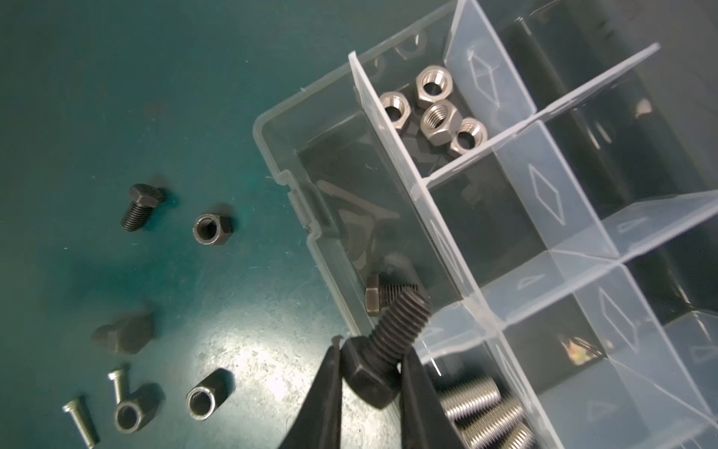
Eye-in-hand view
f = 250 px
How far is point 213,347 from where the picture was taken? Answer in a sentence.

From the lens, point 213,347 is about 18.6 centimetres away.

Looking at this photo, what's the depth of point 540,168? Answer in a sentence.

Point 540,168 has a depth from the camera of 14.1 centimetres.

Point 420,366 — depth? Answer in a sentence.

Point 420,366 appears at a camera distance of 8.0 centimetres.

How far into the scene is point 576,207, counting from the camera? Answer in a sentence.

The distance between the lens and point 576,207 is 12.9 centimetres.

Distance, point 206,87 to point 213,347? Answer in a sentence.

Point 213,347 lies at a distance from point 206,87 of about 19.0 centimetres.

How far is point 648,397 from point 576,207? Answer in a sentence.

The straight-line distance between point 648,397 and point 576,207 is 10.0 centimetres.

